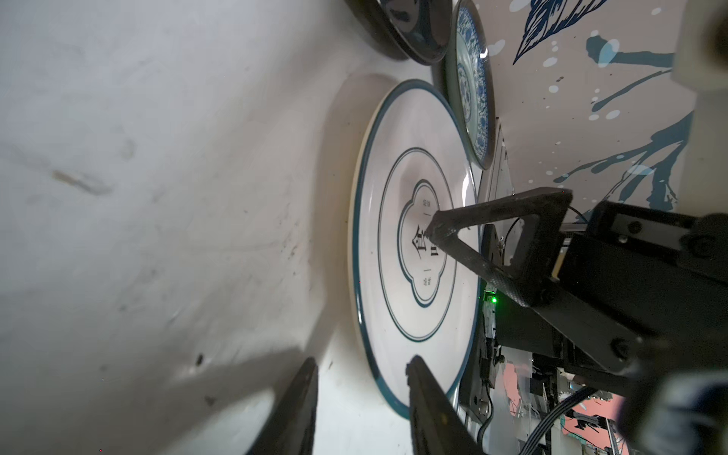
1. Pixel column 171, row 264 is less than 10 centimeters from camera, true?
Yes
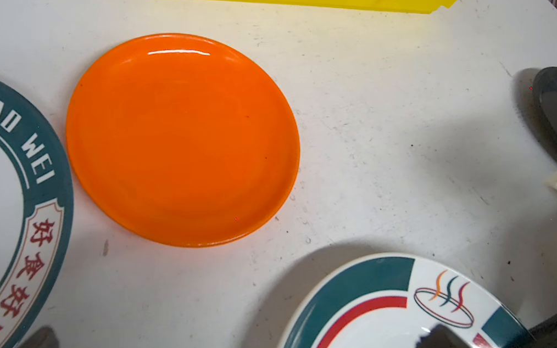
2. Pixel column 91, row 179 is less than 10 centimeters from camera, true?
No
